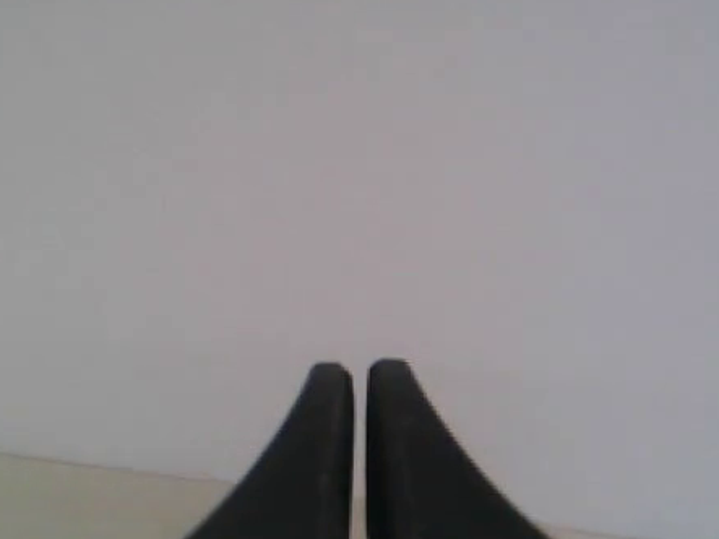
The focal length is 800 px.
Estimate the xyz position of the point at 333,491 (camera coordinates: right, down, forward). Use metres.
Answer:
(-0.003, 0.023, 0.084)

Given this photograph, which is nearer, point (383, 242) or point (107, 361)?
point (383, 242)

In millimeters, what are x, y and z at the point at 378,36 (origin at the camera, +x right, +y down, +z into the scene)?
(16, -188, 634)

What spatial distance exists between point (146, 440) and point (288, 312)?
21.0 centimetres

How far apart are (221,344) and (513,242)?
288 mm

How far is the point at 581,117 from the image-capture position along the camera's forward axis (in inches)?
24.62

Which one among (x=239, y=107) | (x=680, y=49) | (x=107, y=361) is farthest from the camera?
(x=107, y=361)

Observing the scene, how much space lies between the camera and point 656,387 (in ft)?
2.262

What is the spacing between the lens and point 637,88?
61.1 cm

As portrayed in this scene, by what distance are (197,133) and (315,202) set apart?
12.0cm

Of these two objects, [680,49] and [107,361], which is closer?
[680,49]

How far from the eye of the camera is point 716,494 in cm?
71.3

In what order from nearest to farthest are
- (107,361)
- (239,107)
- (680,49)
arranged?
1. (680,49)
2. (239,107)
3. (107,361)

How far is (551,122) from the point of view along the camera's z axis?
2.070ft

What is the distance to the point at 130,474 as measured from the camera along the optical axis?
824 mm

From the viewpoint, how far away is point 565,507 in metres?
0.744

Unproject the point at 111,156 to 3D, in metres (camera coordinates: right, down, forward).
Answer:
(-0.223, -0.102, 0.716)

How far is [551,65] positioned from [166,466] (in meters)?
0.531

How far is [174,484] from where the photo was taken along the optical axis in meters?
0.804

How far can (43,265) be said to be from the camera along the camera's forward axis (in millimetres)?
768

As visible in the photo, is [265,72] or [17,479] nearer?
[265,72]

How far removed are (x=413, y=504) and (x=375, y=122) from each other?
1.952 feet

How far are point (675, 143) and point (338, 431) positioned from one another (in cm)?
59.1
